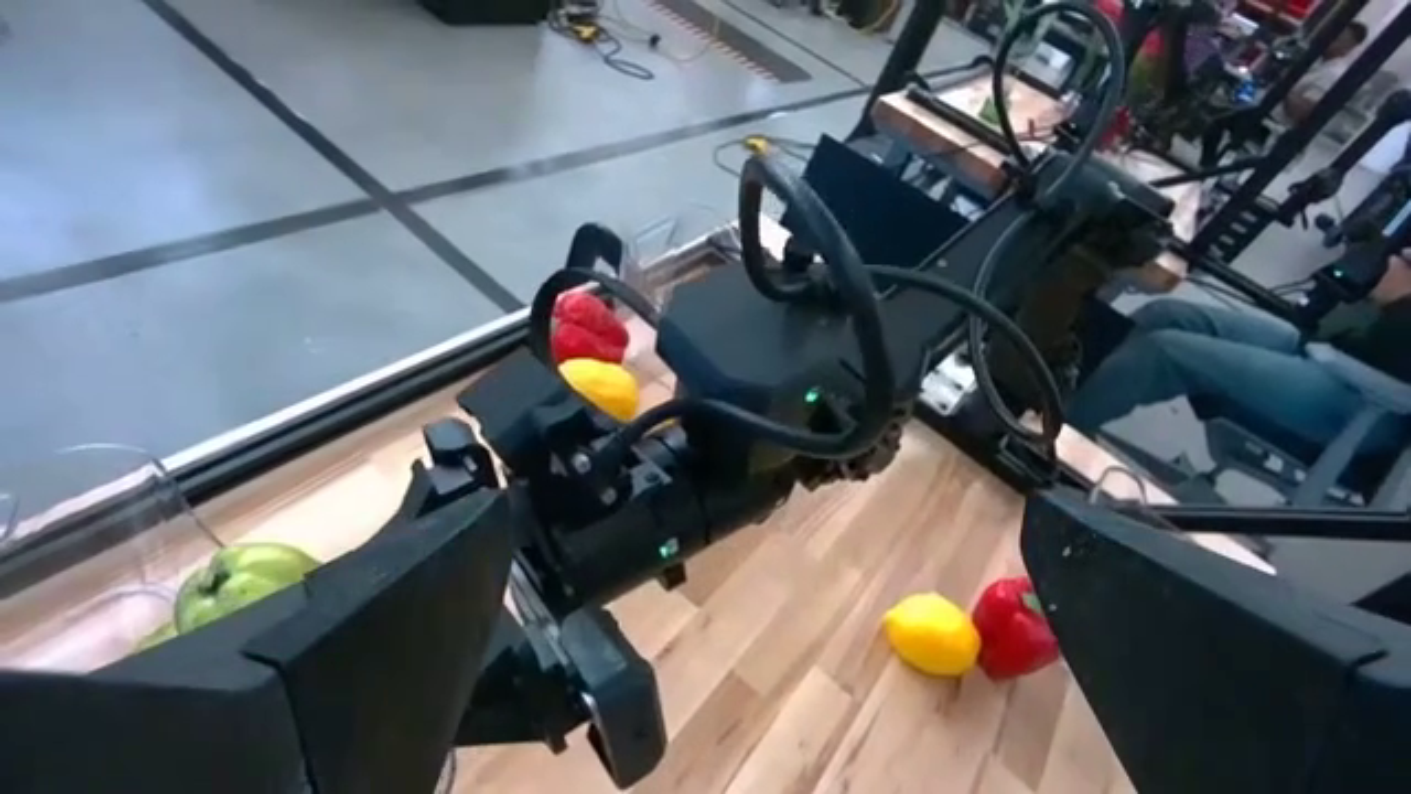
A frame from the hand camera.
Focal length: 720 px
[request] Was the camera aimed too far right to have the red pepper at (1017,638) centred?
[reply] no
[request] If only the right half of the picture were kept, would the red pepper at (1017,638) be cropped out?
[reply] no
